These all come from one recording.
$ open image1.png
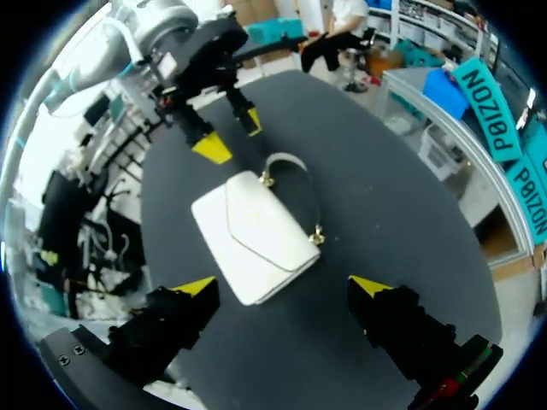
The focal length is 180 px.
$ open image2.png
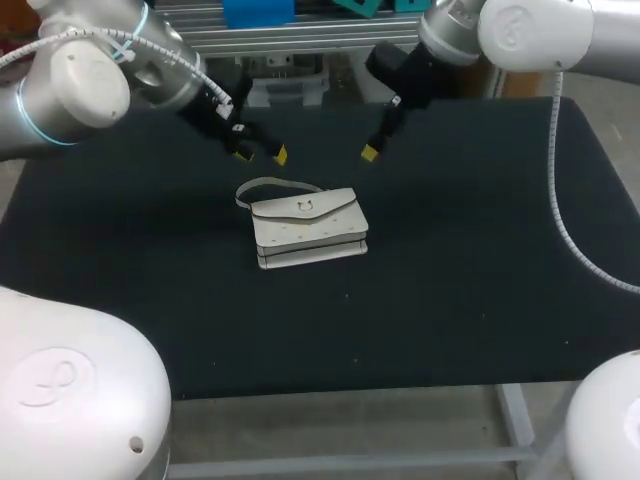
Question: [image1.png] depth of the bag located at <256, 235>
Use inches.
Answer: 10.2

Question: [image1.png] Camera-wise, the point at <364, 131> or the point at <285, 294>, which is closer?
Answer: point at <285, 294>

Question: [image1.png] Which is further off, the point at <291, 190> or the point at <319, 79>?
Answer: point at <319, 79>

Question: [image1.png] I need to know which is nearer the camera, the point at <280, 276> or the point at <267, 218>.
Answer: point at <280, 276>

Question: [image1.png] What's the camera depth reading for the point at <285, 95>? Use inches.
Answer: 18.9

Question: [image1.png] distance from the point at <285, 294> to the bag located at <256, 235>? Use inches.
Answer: 4.2

